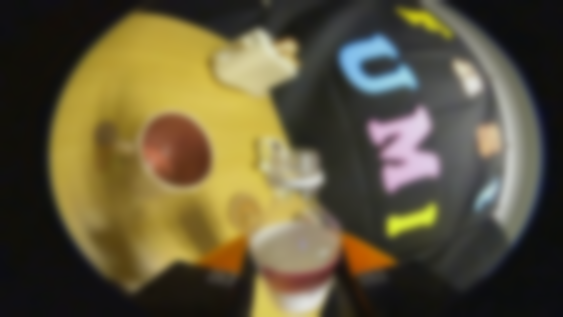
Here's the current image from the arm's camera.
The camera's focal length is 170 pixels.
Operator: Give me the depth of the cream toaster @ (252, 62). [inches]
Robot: about 12.6 in
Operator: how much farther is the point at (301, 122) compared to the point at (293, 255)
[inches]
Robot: about 24.1 in
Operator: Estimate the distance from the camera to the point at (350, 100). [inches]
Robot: about 23.7 in
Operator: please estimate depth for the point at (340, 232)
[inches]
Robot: about 3.8 in
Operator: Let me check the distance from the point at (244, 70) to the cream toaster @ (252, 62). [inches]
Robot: about 1.2 in
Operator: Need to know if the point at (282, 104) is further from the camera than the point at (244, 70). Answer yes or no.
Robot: yes
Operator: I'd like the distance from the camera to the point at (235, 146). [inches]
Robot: about 14.8 in
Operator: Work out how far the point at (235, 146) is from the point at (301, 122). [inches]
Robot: about 15.6 in
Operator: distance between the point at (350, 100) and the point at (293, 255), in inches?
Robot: about 26.5 in
